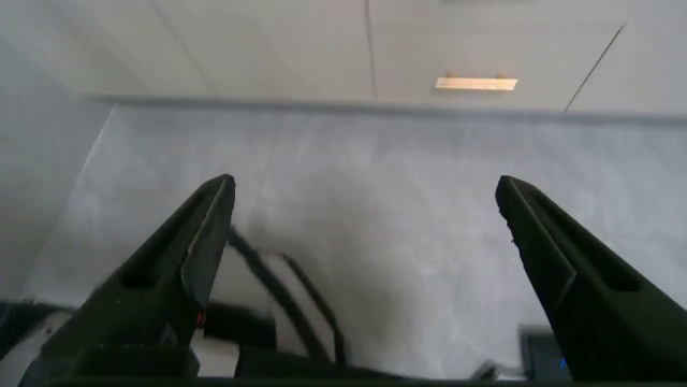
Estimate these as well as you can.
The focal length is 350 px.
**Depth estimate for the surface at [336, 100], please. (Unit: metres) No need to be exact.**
0.88 m

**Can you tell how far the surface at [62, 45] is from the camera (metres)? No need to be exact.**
0.80 m

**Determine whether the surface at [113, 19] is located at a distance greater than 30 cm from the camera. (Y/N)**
Y

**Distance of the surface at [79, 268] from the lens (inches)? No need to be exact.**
37 in

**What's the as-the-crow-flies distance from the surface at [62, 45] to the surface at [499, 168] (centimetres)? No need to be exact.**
105 cm

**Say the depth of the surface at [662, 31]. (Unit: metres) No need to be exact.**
0.60 m

